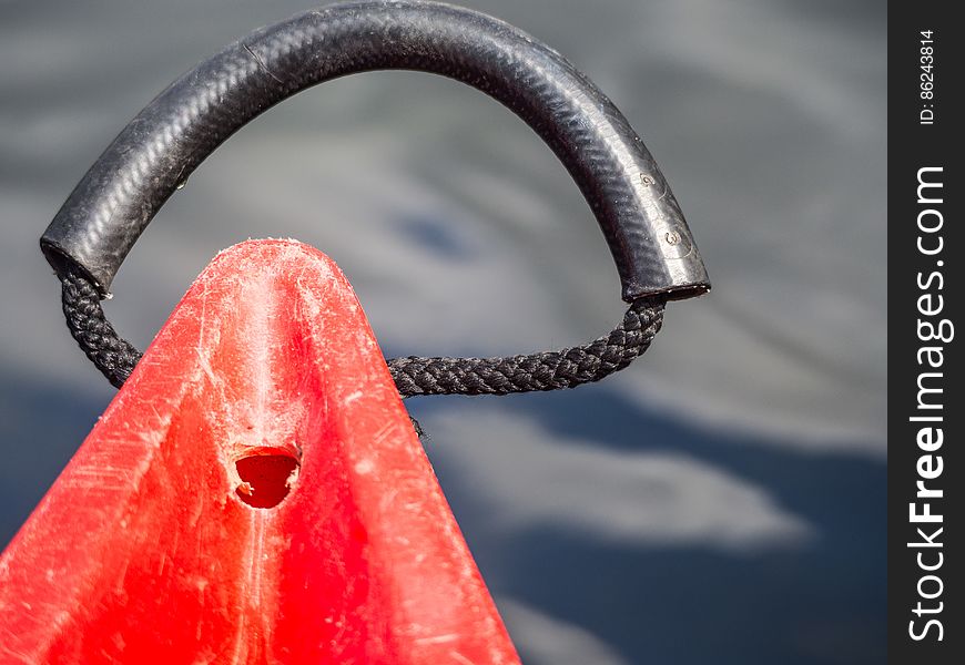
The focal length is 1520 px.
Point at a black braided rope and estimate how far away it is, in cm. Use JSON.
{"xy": [407, 368], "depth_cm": 32.1}
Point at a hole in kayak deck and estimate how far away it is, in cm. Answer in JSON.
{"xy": [265, 479], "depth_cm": 28.6}
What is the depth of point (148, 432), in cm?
27.0
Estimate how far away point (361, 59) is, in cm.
32.1
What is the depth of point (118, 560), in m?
0.258
